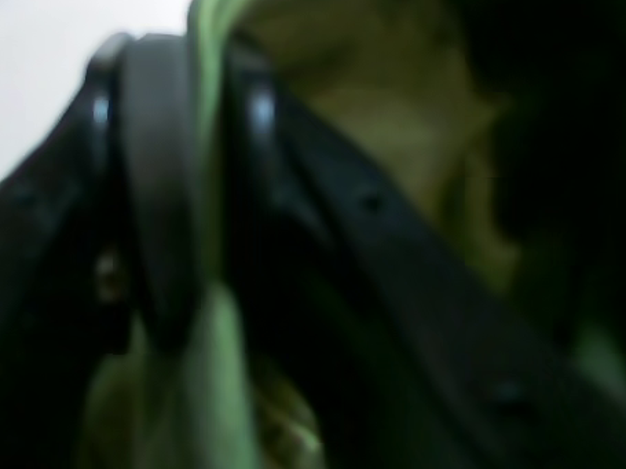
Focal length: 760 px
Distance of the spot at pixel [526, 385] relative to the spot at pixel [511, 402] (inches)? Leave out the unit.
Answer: 0.1
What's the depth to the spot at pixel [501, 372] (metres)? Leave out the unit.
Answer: 0.064
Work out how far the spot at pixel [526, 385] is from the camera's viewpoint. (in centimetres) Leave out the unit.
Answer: 6.3
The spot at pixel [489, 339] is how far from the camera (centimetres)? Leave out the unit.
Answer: 6.7
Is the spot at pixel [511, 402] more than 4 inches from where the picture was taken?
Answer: nope
